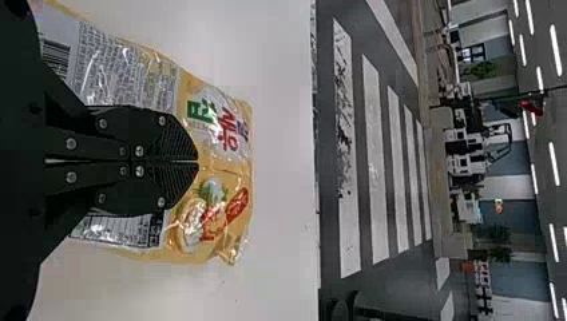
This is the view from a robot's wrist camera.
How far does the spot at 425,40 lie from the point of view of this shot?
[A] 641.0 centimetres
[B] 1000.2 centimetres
[A]
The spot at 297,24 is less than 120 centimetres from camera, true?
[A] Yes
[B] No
[A]
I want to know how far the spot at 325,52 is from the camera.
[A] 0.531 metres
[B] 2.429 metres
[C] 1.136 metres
[B]
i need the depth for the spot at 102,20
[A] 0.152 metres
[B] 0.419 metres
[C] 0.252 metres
[C]
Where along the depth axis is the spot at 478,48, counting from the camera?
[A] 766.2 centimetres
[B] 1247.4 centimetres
[B]
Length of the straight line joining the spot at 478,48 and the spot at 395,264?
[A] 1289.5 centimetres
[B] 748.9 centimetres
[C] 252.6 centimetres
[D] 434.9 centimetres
[A]
